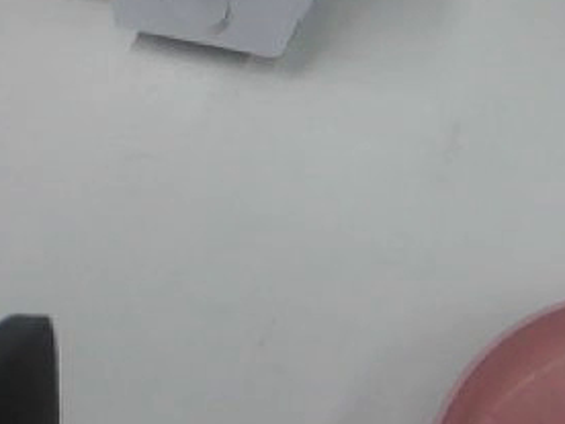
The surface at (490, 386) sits 39.5 cm from the camera.
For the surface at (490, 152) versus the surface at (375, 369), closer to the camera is the surface at (375, 369).
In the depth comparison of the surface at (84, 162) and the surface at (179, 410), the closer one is the surface at (179, 410).
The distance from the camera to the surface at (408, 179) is 49.0 cm.
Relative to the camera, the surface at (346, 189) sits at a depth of 48.8 cm.
